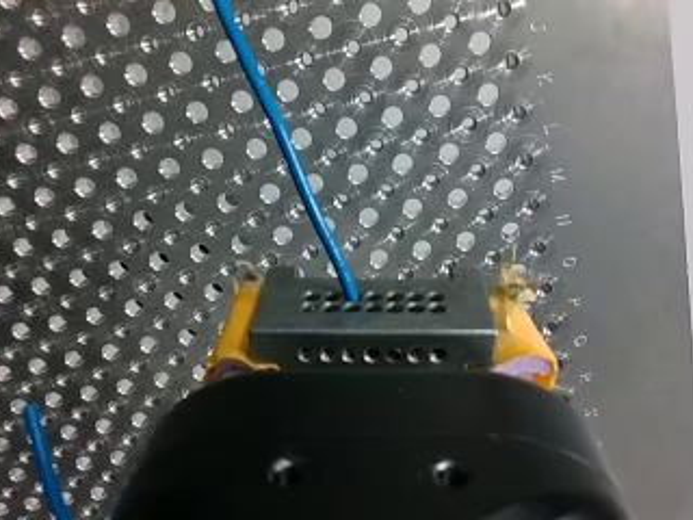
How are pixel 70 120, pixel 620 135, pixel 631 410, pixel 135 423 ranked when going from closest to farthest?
pixel 620 135 < pixel 70 120 < pixel 631 410 < pixel 135 423

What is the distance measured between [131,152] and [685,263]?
0.25 meters

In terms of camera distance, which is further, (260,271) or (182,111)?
(260,271)

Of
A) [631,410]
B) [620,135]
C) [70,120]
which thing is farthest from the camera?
[631,410]

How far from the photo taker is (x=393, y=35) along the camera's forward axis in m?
0.26

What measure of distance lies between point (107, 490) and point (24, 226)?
0.15m

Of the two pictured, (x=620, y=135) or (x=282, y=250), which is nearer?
(x=620, y=135)

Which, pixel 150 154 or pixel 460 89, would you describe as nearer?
pixel 460 89

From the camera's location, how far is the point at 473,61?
26.1 cm

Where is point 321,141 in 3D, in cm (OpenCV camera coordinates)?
(-1.1, -5.1, 27.9)

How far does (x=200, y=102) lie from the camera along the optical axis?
0.28 m

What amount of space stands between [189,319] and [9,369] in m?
0.10

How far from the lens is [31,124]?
0.29 meters

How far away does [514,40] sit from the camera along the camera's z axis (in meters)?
0.26

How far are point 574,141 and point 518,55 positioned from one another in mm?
43

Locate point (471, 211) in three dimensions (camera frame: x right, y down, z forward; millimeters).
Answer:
(55, -21, 283)

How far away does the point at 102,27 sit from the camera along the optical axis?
271 millimetres

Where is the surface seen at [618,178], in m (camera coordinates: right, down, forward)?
(0.115, -0.034, 0.272)

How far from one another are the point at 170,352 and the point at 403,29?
18.7 cm

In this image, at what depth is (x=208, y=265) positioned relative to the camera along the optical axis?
305mm

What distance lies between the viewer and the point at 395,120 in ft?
0.89

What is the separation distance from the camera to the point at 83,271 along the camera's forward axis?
31.4 cm

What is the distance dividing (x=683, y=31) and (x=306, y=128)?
0.525 ft
